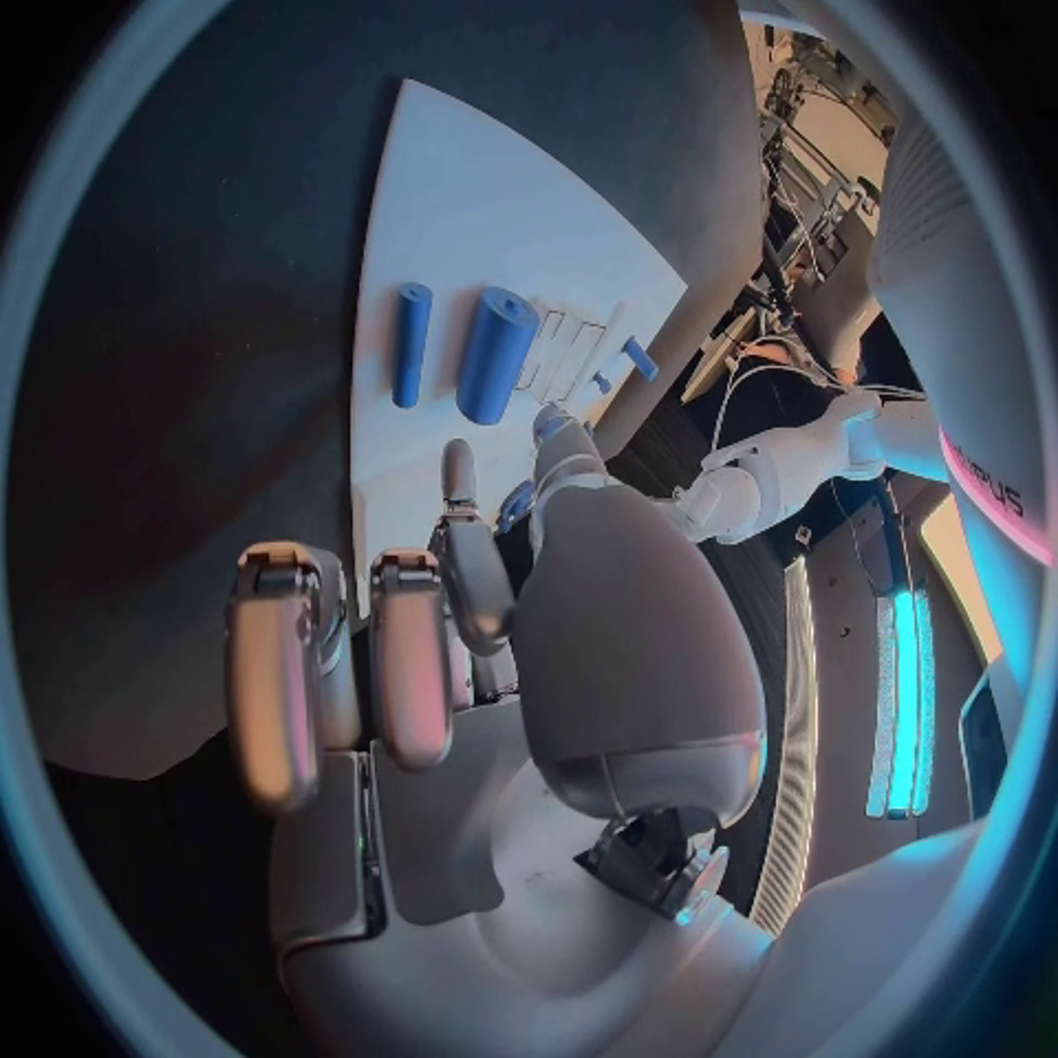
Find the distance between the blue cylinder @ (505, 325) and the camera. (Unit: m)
0.131m

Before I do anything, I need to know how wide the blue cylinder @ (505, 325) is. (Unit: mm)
30mm

